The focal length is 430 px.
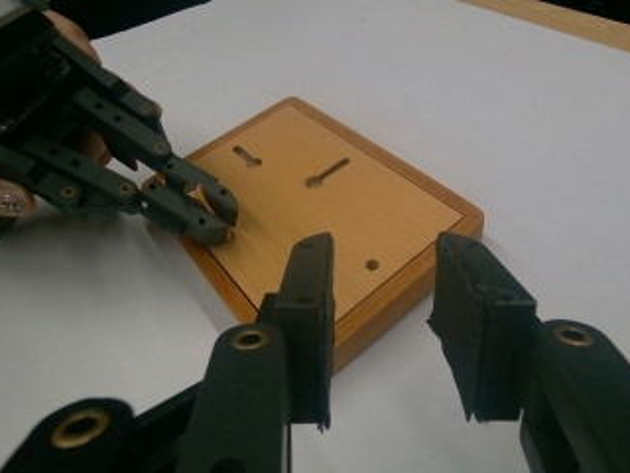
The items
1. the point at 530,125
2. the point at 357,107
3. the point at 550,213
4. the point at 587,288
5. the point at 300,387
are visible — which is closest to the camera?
the point at 300,387

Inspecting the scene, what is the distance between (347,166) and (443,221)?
0.07 m

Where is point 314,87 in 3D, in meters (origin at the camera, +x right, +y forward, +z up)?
(0.000, 0.362, 0.125)

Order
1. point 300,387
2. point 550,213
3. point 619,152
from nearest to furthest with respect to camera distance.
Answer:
point 300,387, point 550,213, point 619,152

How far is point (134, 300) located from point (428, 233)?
0.16 m

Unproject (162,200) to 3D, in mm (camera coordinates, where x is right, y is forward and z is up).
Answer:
(-70, 204, 17)

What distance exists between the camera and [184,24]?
49.5 cm

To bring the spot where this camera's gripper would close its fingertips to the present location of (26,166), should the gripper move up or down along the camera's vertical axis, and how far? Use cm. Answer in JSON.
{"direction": "up", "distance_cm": 3.6}

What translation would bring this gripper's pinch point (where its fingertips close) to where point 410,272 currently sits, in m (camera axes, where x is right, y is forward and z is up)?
(0.027, 0.084, -0.010)

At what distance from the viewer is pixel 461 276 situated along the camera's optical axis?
0.266 ft

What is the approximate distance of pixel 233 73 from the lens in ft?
1.30

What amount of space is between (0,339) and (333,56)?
32.8 cm

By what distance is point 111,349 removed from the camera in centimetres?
21.6

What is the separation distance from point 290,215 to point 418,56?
232 millimetres

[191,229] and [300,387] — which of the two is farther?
[191,229]

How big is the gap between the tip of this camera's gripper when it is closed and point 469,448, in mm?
99

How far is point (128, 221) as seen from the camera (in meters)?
0.28

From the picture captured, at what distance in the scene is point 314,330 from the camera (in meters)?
0.07

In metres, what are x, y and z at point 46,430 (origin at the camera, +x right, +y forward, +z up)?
(-0.034, 0.056, -0.024)

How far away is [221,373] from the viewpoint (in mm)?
61

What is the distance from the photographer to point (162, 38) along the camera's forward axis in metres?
0.47

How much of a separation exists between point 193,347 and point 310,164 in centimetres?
11.9

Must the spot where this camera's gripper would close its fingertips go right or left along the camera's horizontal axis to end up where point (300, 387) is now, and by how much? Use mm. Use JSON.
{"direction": "left", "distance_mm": 20}

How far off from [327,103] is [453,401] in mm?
247

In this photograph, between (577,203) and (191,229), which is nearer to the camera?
(191,229)

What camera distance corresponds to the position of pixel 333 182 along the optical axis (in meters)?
0.24
